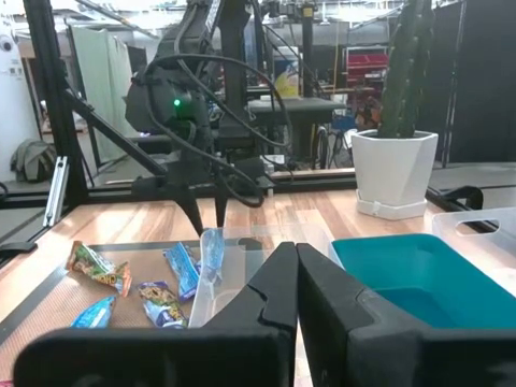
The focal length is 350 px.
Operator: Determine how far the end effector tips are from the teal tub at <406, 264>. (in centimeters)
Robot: 34.3 cm
